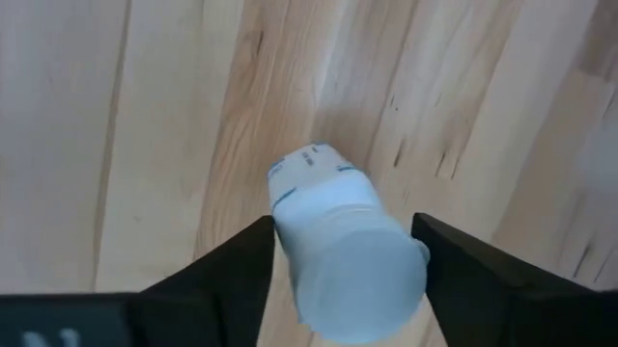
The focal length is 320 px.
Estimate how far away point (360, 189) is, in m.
0.105
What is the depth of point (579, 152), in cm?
19.1
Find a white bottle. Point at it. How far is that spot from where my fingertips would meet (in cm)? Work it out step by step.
Where the fingertips would meet: pixel (342, 229), depth ≈ 10.9 cm
White bottle: pixel (357, 256), depth ≈ 8.5 cm
Forward = object depth - fingertip depth = 8.5 - 10.9 = -2.4 cm
Right of the fingertips ≈ 0.2 cm
Down from the fingertips ≈ 0.3 cm
Straight-line distance = √(forward² + right² + down²) = √((-2.4)² + 0.2² + 0.3²) = 2.4 cm
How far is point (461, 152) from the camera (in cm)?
17.6
